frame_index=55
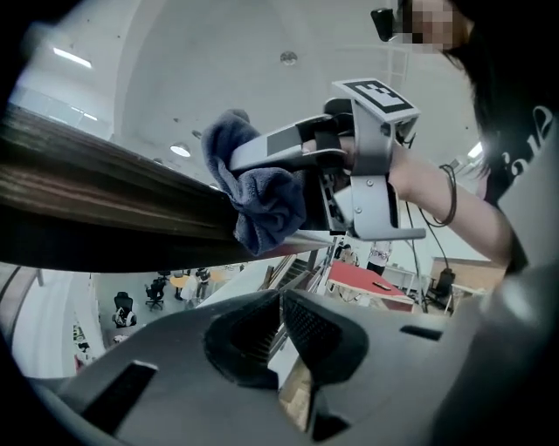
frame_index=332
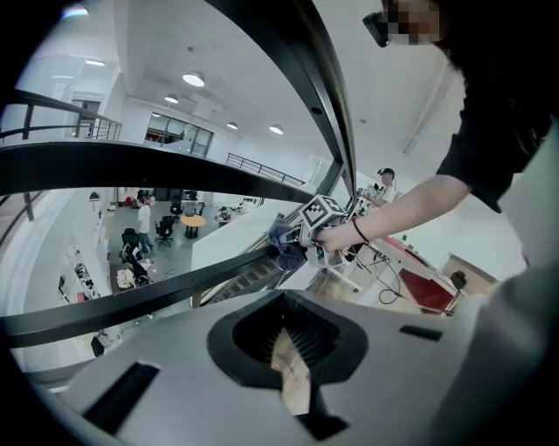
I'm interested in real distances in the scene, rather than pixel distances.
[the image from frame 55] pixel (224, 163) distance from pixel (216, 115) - 4.19 metres
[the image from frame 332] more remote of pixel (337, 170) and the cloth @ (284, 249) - pixel (337, 170)
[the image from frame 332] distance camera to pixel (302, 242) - 0.30 metres
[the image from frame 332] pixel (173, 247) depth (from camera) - 3.98 metres
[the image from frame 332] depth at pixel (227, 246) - 2.50 metres
